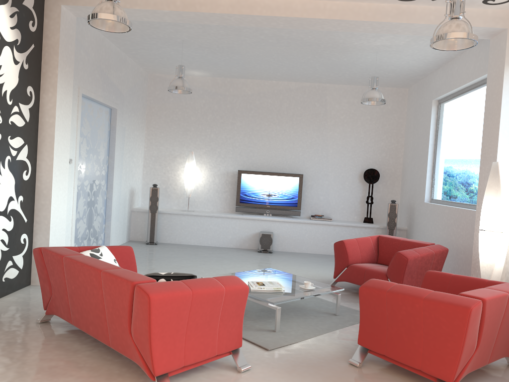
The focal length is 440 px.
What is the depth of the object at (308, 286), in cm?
475.3
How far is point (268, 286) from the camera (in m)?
4.646
